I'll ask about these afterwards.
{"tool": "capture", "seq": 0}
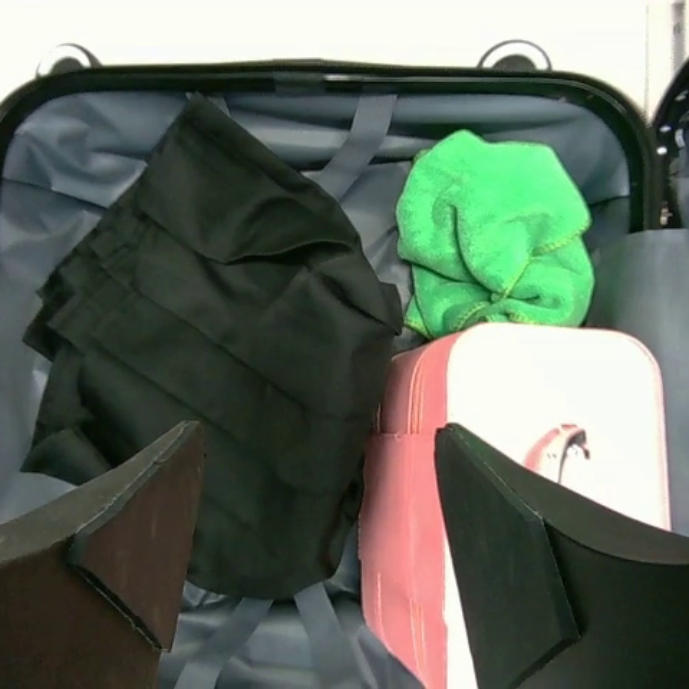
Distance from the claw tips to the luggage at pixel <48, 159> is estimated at 13.4 inches.
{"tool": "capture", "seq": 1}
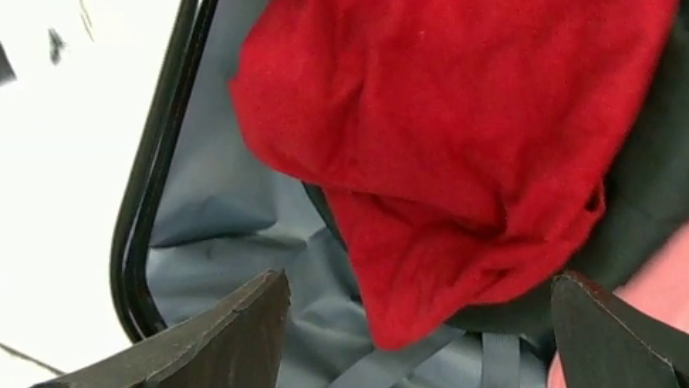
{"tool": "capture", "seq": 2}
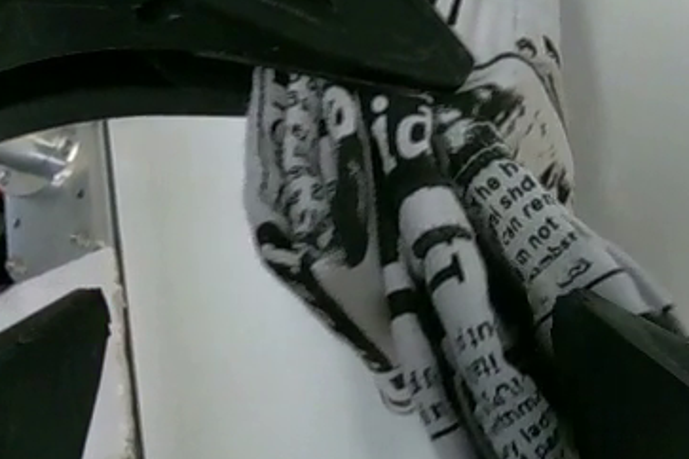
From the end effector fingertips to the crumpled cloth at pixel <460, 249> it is 1.1 inches.
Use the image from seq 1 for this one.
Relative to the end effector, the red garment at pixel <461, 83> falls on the right.
